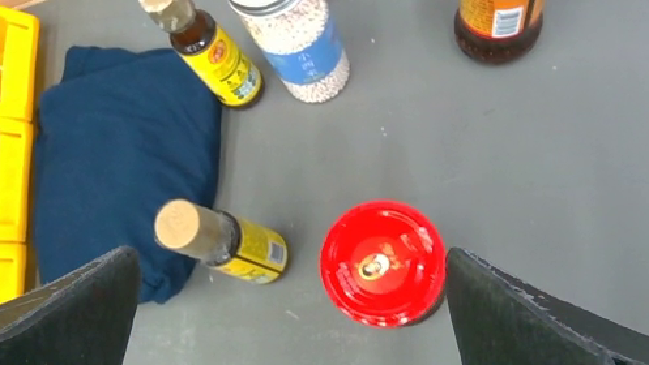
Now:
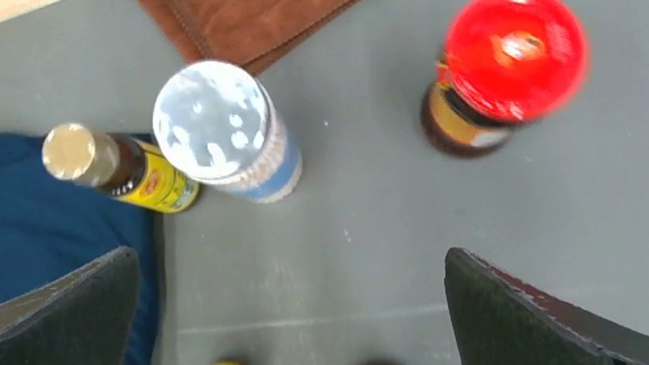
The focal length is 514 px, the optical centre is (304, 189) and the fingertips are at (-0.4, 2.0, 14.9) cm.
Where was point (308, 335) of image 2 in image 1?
[340, 216]
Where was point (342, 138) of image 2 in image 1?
[386, 53]
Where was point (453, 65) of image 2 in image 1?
out of view
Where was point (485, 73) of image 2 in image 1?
out of view
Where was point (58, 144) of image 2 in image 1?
out of view
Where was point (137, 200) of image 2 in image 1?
[206, 67]
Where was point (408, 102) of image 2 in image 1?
[446, 22]
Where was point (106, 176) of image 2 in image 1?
[182, 23]
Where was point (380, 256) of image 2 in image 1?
[411, 150]
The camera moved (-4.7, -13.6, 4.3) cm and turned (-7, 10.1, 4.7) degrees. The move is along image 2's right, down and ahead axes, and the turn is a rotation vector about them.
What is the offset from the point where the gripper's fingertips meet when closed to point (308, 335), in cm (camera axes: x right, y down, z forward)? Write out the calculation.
Match in image 1: (340, 216)
Lens distortion: small
Without the rotation = (340, 216) rotated by (7, -10.1, -4.7) degrees = (249, 154)
Shift in y = 154 - 335 = -181 px
Pixels from centre = 154 - 189 = -35 px
Depth = (focal length * move down - pixels from centre * move ahead) / shift = (514 * (-13.6) - (-35) * 4.3) / (-181) = (-6990.4 - (-150.5)) / (-181) = -6839.9 / (-181) = 37.8 cm
Right of the camera = (x - centre x) * depth / focal length = (308 - 304) * 37.8 / 514 = 0.3 cm
Down from the camera = (y - centre y) * depth / focal length = (335 - 189) * 37.8 / 514 = 10.7 cm
From the fingertips = (right, down, depth) - fingertips = (0.3, 10.7, 37.8) - (-0.4, 2.0, 14.9) = (0.7, 8.7, 22.9) cm
Would the fingertips close on that exact spot? no
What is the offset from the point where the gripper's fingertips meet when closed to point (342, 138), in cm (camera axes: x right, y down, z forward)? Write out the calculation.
Match in image 1: (386, 53)
Lens distortion: small
Without the rotation = (386, 53) rotated by (7, -10.1, -4.7) degrees = (282, -18)
Shift in y = -18 - 138 = -156 px
Pixels from centre = -18 - 189 = -207 px
Depth = (focal length * move down - pixels from centre * move ahead) / shift = (514 * (-13.6) - (-207) * 4.3) / (-156) = (-6990.4 - (-890.1)) / (-156) = -6100.3 / (-156) = 39.1 cm
Right of the camera = (x - centre x) * depth / focal length = (342 - 304) * 39.1 / 514 = 2.9 cm
Down from the camera = (y - centre y) * depth / focal length = (138 - 189) * 39.1 / 514 = -3.9 cm
From the fingertips = (right, down, depth) - fingertips = (2.9, -3.9, 39.1) - (-0.4, 2.0, 14.9) = (3.3, -5.9, 24.2) cm
Would the fingertips close on that exact spot? no
